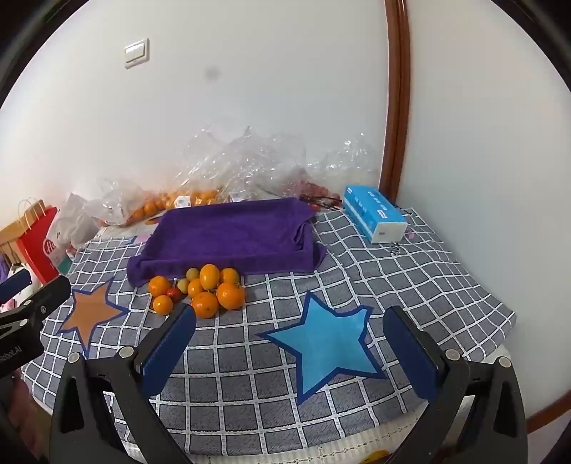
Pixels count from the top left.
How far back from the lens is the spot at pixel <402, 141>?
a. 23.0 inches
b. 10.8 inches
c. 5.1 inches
a
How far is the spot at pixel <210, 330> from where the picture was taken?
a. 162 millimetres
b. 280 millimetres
b
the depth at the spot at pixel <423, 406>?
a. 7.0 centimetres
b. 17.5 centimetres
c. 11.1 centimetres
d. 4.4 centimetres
b
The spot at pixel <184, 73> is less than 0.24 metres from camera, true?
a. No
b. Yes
a
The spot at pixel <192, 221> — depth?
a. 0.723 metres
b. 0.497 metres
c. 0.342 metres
b
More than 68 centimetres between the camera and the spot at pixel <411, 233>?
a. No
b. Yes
a
